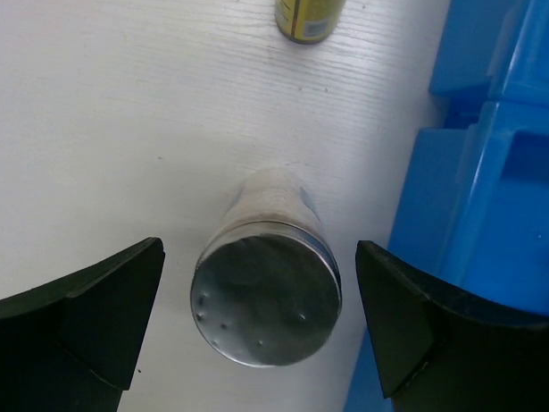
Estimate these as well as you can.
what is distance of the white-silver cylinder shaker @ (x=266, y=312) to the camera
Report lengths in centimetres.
That's 12.9 centimetres.
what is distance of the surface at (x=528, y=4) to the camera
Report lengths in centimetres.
That's 13.8 centimetres.
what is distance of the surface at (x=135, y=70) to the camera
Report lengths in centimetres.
That's 25.1 centimetres.
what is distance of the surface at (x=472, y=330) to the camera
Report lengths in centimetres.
That's 6.2 centimetres.
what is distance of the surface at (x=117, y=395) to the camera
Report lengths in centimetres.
That's 10.8 centimetres.
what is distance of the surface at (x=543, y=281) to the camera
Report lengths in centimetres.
That's 28.0 centimetres.
